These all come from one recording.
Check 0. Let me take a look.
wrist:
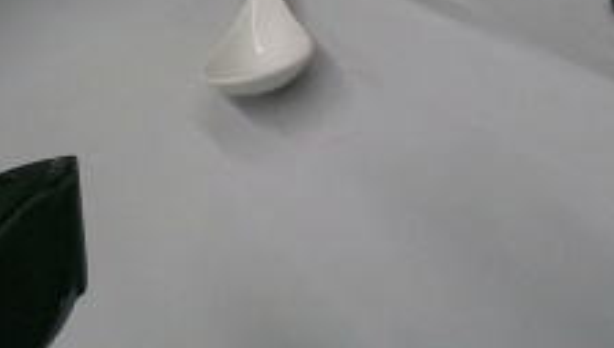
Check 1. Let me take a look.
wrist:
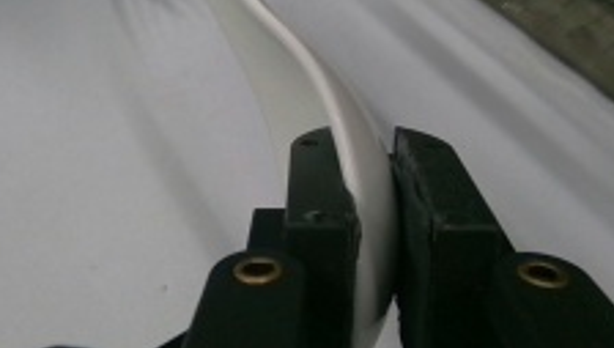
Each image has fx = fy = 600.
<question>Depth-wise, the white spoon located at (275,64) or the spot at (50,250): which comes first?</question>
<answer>The white spoon located at (275,64)</answer>
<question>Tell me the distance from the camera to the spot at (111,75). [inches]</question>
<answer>7.9 in</answer>
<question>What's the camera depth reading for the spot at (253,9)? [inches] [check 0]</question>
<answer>9.9 in</answer>
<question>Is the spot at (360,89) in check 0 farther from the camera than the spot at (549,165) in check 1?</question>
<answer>Yep</answer>
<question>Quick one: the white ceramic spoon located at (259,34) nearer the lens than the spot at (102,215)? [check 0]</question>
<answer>Nope</answer>
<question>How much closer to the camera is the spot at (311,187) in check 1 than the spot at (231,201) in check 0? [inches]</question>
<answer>4.4 in</answer>
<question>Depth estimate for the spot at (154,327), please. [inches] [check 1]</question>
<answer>6.2 in</answer>
